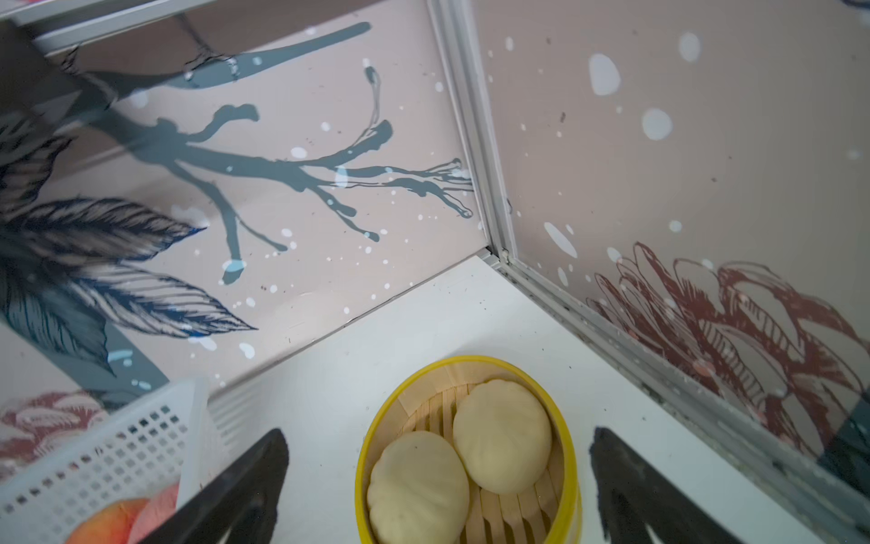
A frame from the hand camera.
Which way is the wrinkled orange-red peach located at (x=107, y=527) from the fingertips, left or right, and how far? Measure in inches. left 11.0 in
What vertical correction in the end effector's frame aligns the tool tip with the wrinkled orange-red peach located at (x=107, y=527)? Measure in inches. down 8.2 in
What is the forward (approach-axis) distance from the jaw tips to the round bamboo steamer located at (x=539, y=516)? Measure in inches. ~2.1 in
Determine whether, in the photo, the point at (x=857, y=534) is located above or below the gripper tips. below
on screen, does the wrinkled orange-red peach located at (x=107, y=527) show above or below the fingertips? below
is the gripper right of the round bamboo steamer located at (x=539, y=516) no
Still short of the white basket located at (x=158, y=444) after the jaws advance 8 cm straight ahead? yes
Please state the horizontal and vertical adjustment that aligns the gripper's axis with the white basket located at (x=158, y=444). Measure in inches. left 11.7 in, down 8.4 in
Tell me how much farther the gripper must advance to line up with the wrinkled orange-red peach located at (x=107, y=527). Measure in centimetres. ~7.5 cm
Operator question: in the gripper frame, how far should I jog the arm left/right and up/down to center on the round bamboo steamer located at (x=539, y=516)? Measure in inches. right 2.7 in, down 5.7 in
